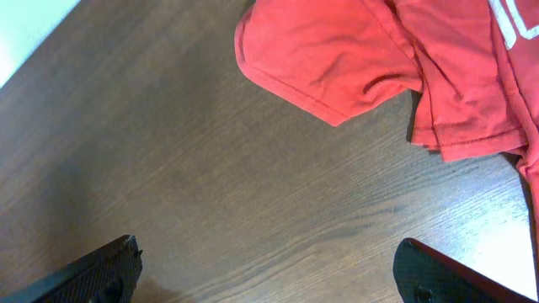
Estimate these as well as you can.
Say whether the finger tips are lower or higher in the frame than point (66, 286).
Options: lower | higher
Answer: higher
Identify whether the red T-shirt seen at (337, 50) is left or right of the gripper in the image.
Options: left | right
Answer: right
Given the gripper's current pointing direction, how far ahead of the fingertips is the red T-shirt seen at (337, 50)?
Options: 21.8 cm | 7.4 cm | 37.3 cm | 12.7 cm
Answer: 21.8 cm
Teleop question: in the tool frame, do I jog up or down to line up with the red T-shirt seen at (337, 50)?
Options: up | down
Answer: up
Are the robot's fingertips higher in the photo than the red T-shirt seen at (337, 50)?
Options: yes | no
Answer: no
